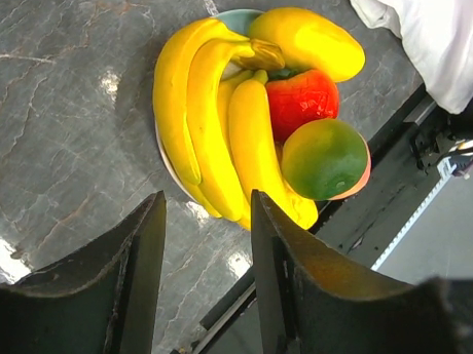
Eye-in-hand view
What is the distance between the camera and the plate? ~15.5 in
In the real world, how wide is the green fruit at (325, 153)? ~2.8 in
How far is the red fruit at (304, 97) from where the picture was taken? ~14.2 in
